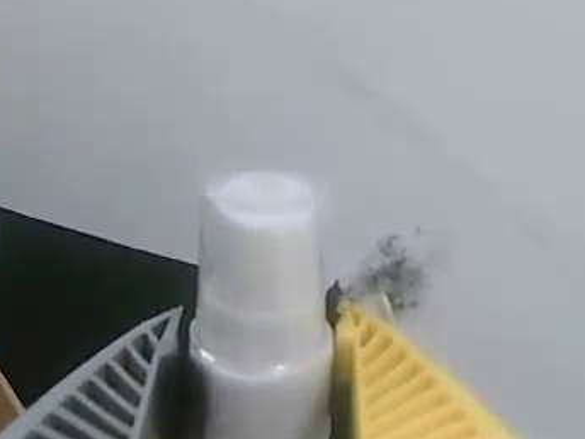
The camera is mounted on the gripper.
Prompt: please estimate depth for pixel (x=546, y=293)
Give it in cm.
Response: 72.3 centimetres.

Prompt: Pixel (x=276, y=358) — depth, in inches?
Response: 4.8 inches.

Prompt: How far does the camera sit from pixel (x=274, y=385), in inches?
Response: 4.8 inches.

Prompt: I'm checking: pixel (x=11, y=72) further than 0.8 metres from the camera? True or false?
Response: True.

